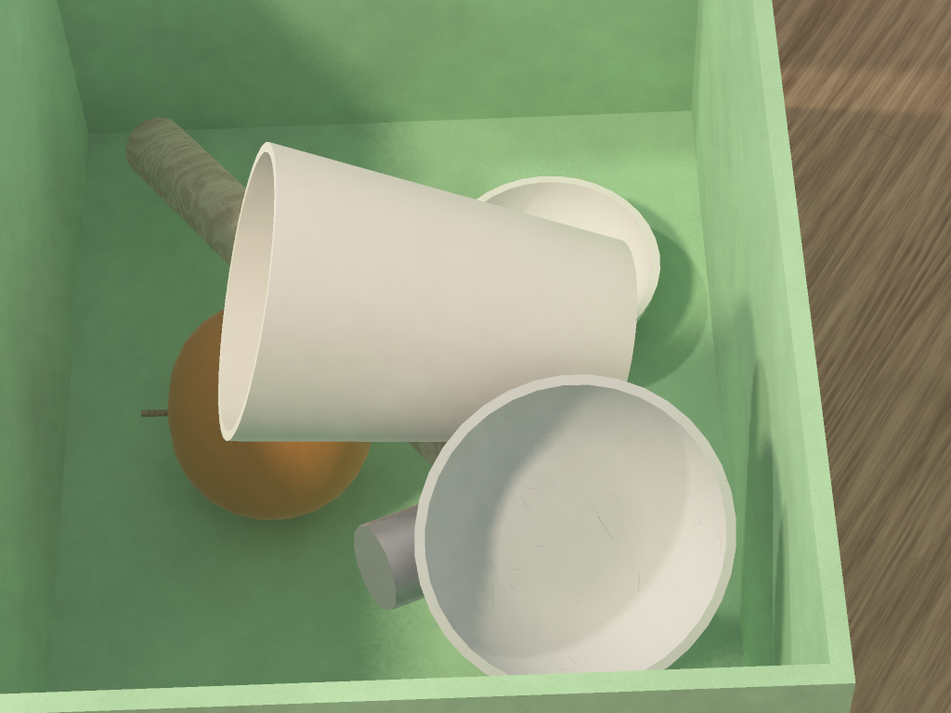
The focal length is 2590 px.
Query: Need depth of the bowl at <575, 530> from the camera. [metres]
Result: 0.774 meters
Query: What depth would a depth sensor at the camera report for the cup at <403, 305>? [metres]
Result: 0.748 meters
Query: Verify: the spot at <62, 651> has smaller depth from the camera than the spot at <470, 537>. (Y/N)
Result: N
